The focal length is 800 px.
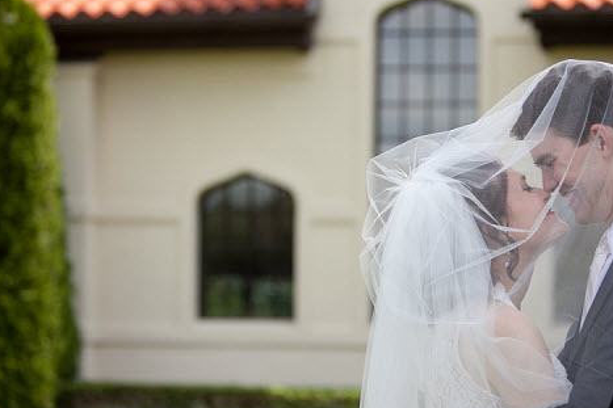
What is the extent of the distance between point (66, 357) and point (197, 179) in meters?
2.32

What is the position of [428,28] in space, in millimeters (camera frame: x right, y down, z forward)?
(1339, -1930, 8703)

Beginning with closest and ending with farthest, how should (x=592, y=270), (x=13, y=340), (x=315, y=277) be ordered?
(x=592, y=270) < (x=13, y=340) < (x=315, y=277)

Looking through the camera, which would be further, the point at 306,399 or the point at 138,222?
the point at 138,222

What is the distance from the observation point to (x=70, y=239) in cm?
885

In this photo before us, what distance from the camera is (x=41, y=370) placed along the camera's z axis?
7.47 meters

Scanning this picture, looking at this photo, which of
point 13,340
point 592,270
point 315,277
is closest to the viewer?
point 592,270

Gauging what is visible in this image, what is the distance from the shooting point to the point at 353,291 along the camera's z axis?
338 inches

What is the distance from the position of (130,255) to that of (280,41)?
291 centimetres

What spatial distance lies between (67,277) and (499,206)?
22.0 ft

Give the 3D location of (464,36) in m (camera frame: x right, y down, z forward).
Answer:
(1.72, -1.83, 8.64)

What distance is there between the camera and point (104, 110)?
29.7 feet

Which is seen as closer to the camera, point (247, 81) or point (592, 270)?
point (592, 270)

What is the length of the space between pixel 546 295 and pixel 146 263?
6842 millimetres

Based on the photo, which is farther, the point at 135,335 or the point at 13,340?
the point at 135,335

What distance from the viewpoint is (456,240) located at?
263 cm

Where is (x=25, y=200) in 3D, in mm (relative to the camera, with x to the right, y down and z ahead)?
(-2576, -36, 7438)

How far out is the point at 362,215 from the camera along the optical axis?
852 cm

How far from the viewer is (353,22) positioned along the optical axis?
28.4ft

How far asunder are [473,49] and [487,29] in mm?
312

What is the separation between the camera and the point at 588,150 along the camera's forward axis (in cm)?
235

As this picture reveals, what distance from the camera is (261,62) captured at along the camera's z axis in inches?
344

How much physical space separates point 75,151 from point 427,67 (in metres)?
3.97
